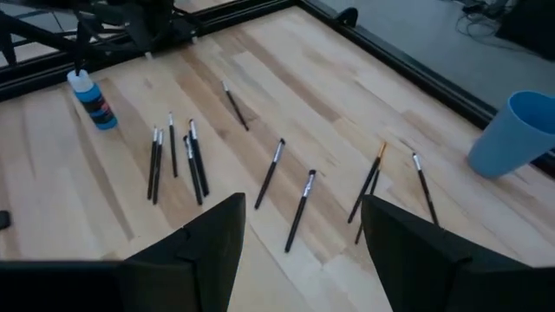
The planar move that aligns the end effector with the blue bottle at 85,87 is 0.294 meters left and 0.007 meters up.
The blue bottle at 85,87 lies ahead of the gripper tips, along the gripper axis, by 0.324 meters.
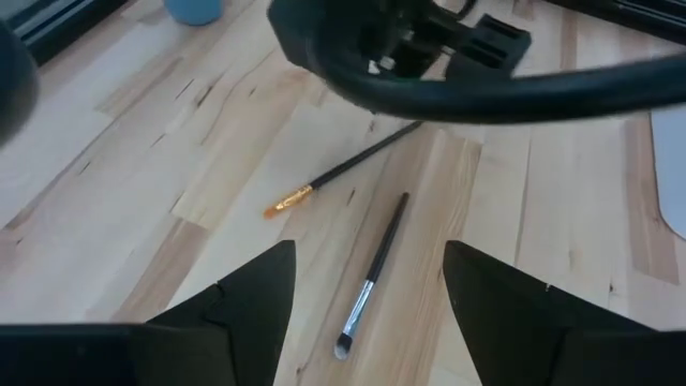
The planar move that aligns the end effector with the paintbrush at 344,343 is 0.011 meters left and 0.111 meters down.
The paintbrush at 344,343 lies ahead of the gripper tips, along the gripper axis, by 0.082 meters.
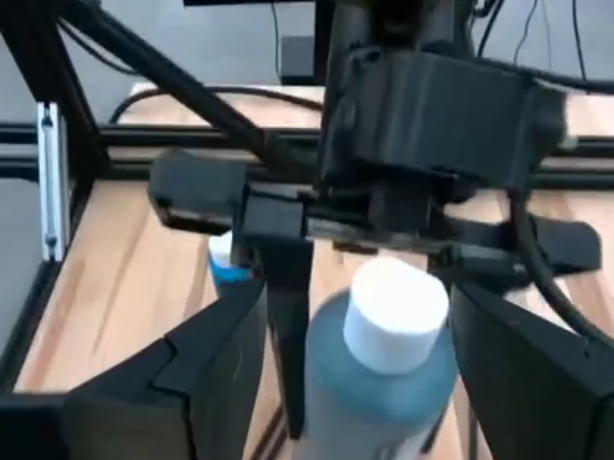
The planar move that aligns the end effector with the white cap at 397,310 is 0.011 meters right and 0.013 meters down.
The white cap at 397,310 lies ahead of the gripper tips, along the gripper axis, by 0.016 meters.
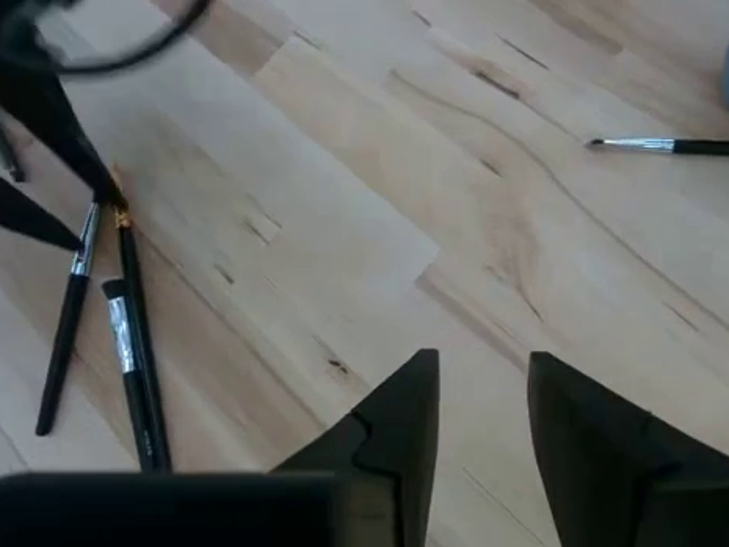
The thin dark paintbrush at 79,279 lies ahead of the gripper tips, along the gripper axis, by 0.155 meters.
